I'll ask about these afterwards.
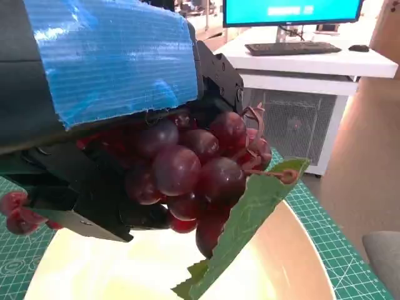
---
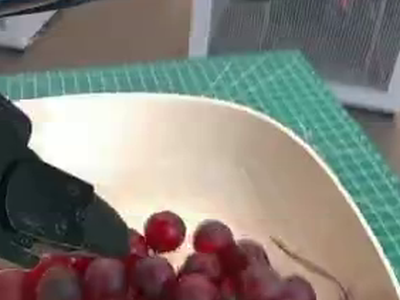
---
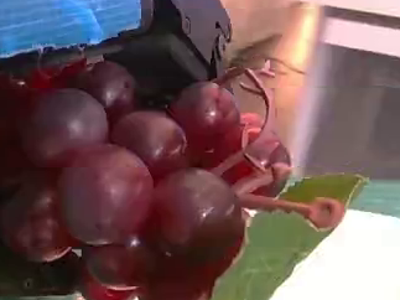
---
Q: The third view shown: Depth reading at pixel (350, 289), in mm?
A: 314 mm
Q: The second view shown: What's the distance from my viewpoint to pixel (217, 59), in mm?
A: 473 mm
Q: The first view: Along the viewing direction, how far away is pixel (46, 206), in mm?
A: 86 mm
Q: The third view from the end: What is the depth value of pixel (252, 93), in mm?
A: 1201 mm
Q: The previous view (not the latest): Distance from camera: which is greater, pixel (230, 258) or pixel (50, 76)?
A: pixel (50, 76)
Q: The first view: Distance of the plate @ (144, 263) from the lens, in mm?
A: 261 mm
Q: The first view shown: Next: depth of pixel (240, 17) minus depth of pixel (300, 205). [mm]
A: 769 mm
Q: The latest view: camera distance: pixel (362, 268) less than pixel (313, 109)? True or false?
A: true
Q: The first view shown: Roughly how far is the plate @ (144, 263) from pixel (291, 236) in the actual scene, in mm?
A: 155 mm
